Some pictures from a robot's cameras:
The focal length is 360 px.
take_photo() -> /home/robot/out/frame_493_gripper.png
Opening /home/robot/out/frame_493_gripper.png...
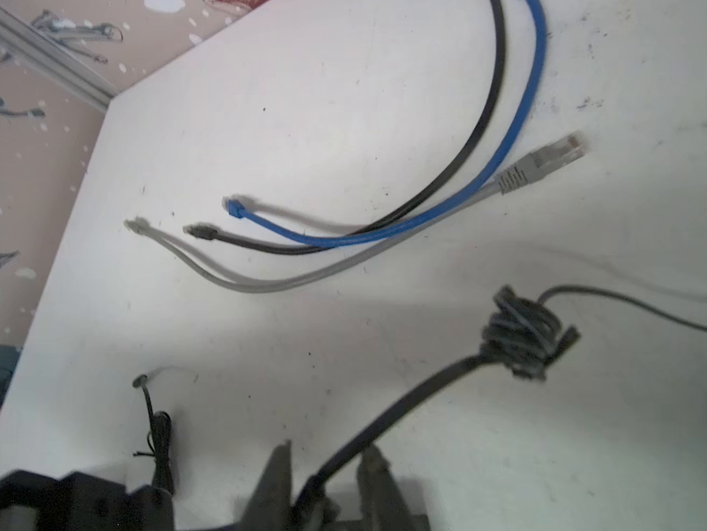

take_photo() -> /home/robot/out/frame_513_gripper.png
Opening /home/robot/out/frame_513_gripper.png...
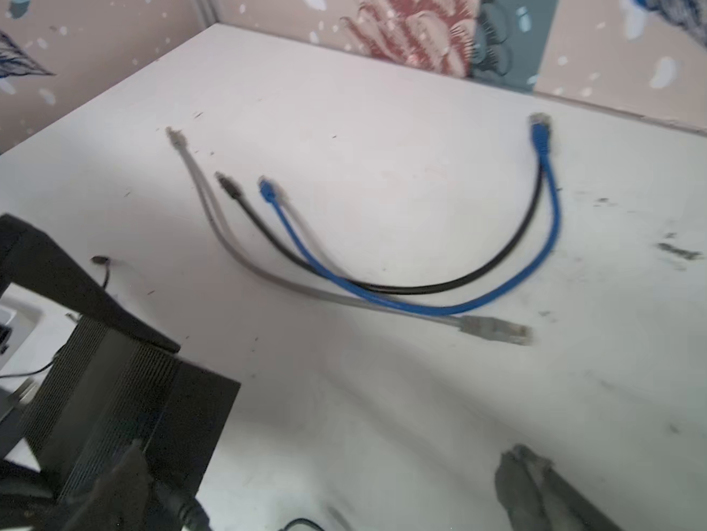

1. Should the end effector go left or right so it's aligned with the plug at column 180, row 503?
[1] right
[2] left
[2]
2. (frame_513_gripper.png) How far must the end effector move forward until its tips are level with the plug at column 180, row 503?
11 mm
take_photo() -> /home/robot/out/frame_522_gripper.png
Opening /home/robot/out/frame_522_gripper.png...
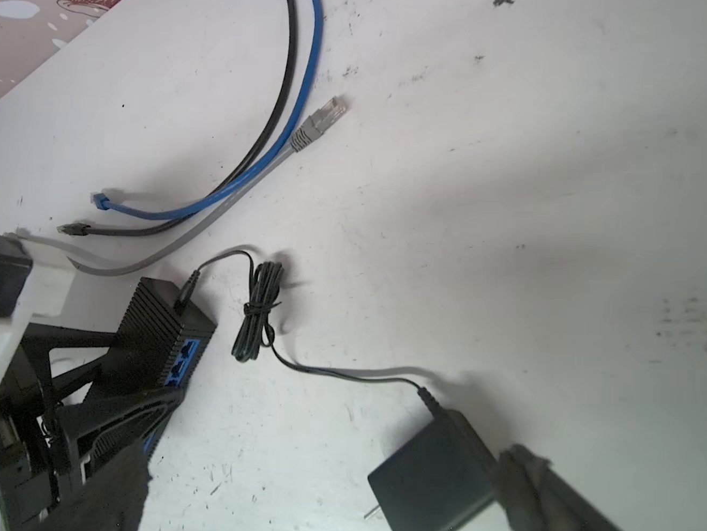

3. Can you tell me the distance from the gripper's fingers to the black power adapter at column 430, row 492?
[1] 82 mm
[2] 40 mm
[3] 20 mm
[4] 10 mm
[1]
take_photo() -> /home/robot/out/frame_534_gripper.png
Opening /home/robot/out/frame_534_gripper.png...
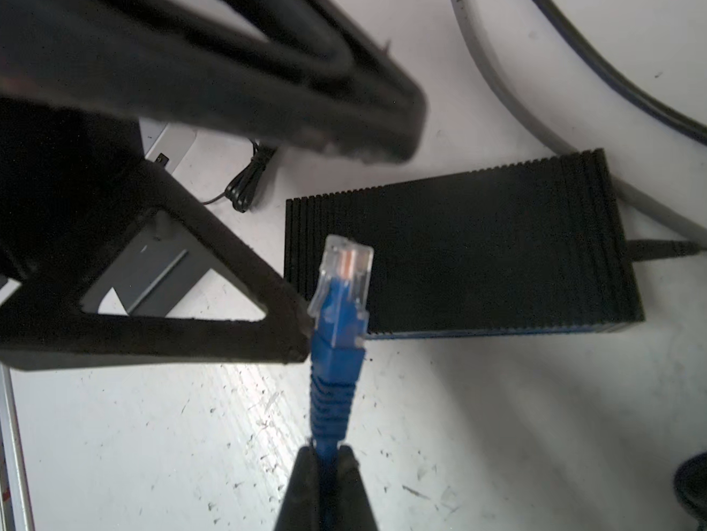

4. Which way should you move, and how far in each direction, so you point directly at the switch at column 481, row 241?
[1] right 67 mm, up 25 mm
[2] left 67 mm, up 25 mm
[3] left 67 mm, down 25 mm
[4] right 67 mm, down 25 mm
[1]
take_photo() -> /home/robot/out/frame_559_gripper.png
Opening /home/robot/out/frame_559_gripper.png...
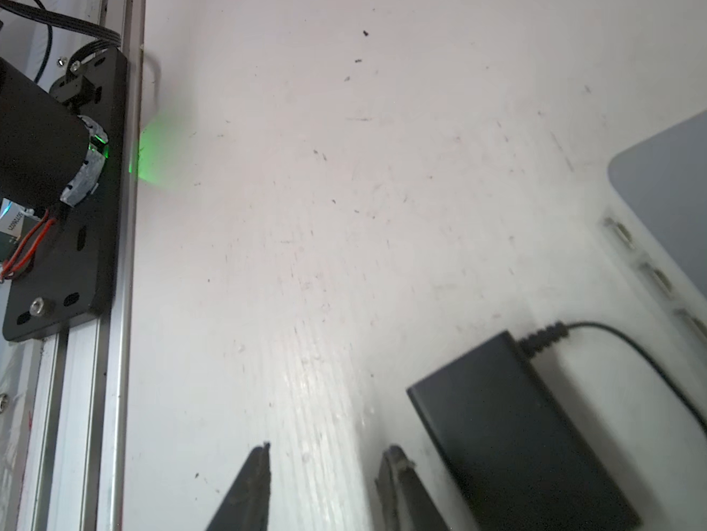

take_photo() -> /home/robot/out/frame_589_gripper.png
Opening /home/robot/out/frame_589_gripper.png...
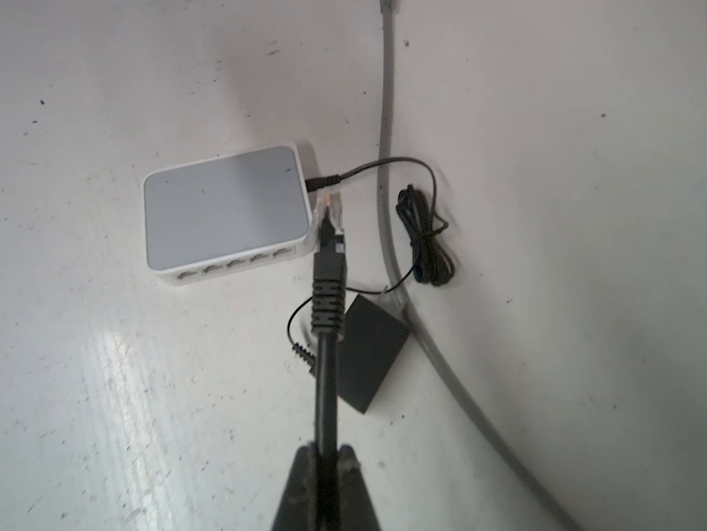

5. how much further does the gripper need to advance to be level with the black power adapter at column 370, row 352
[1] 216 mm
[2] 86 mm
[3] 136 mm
[2]
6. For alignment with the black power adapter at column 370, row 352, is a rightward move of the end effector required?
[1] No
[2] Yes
[2]
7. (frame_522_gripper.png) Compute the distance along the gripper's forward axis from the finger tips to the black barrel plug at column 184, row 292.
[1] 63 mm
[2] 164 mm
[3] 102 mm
[2]
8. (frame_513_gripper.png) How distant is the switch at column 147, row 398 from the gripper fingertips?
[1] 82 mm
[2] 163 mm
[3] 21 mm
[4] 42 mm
[1]
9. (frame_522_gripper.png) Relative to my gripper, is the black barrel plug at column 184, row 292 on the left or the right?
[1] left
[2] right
[1]
